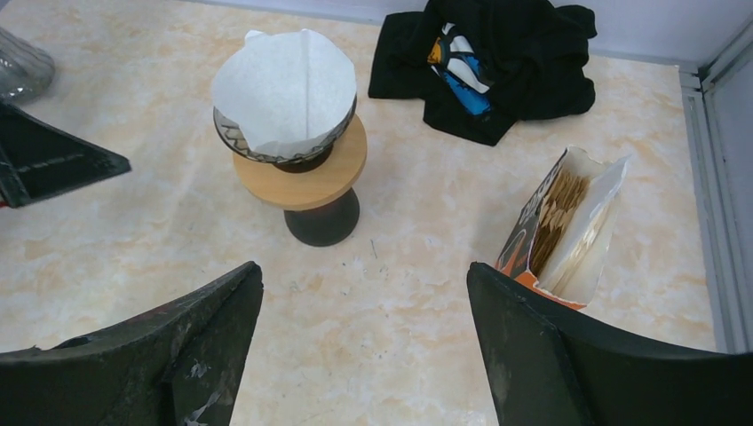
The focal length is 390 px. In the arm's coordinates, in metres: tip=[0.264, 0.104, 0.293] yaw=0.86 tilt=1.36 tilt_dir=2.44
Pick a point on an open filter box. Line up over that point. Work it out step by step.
Open filter box: pixel (561, 226)
Spot straight below the gripper: (380, 363)
Gap right in the picture ≈ 0.163 m
Gap up in the picture ≈ 0.098 m
Picture right, in the arm's axes = (cos(yaw), sin(yaw)) = (cos(0.86), sin(0.86)) = (0.652, 0.758)
Picture up, in the arm's axes = (-sin(yaw), cos(yaw)) = (-0.758, 0.652)
Move = gap right × picture right + gap up × picture up = 0.163 × (0.652, 0.758) + 0.098 × (-0.758, 0.652) = (0.032, 0.187) m
New position = tip + move = (0.264, 0.104) + (0.032, 0.187) = (0.296, 0.291) m
Distance to move = √(0.032² + 0.187²) = 0.190 m
Already lined up (within 0.02 m)? 0.190 ≥ 0.02, so no
